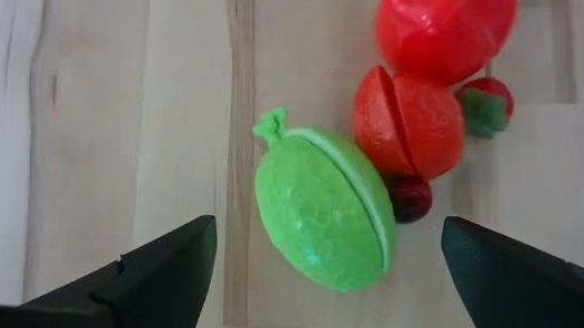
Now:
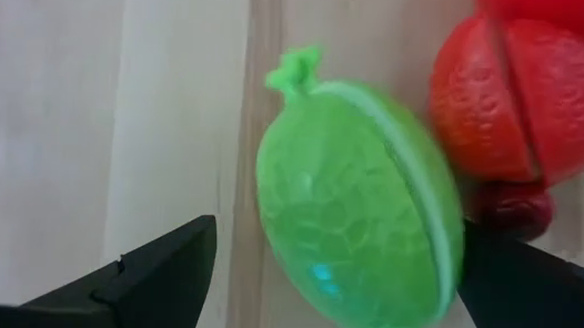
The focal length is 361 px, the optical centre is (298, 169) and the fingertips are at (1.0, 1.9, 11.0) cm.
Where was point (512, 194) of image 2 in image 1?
[407, 185]
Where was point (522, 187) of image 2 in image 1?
[413, 181]
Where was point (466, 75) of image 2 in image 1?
[371, 108]
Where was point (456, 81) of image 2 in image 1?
[366, 110]
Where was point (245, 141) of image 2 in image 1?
[232, 162]
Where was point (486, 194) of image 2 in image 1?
[393, 186]
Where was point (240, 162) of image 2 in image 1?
[229, 178]
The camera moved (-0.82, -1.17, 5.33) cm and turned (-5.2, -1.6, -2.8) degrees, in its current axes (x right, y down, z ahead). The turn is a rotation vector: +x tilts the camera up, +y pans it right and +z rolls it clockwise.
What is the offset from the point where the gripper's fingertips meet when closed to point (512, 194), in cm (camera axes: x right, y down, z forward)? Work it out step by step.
In image 1: (407, 185)
Lens distortion: small
With the camera's turn undone = (407, 185) rotated by (5.2, 1.6, 2.8) degrees = (418, 158)
Parallax in x = 418 − 512 = -94 px
Pixels from centre = 418 − 298 = 120 px
Depth = (focal length × move right − pixels from centre × move ahead) ÷ parallax = (361 × (-0.82) − 120 × 5.33) ÷ (-94) = (-296.02 − 639.6) ÷ (-94) = -935.62 ÷ (-94) = 10.0 cm
Right of the camera = (x − centre x) × depth ÷ focal length = (512 − 298) × 10.0 ÷ 361 = 5.9 cm
Down from the camera = (y − centre y) × depth ÷ focal length = (194 − 169) × 10.0 ÷ 361 = 0.7 cm
From the fingertips = (right, down, depth) − fingertips = (5.9, 0.7, 10.0) − (1.0, 1.9, 11.0) = (4.9, -1.2, -1.0) cm
If I closed now, would that point be between the fingertips? maybe
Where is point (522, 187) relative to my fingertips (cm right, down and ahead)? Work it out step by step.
In image 1: (413, 181)
Lens distortion: small
With the camera's turn undone = (413, 181) rotated by (5.2, 1.6, 2.8) degrees = (424, 154)
Parallax in x = 424 − 522 = -98 px
Pixels from centre = 424 − 298 = 126 px
Depth = (focal length × move right − pixels from centre × move ahead) ÷ parallax = (361 × (-0.82) − 126 × 5.33) ÷ (-98) = (-296.02 − 671.58) ÷ (-98) = -967.6 ÷ (-98) = 9.9 cm
Right of the camera = (x − centre x) × depth ÷ focal length = (522 − 298) × 9.9 ÷ 361 = 6.1 cm
Down from the camera = (y − centre y) × depth ÷ focal length = (187 − 169) × 9.9 ÷ 361 = 0.5 cm
From the fingertips = (right, down, depth) − fingertips = (6.1, 0.5, 9.9) − (1.0, 1.9, 11.0) = (5.1, -1.4, -1.1) cm
If I closed now, would that point be between the fingertips? no
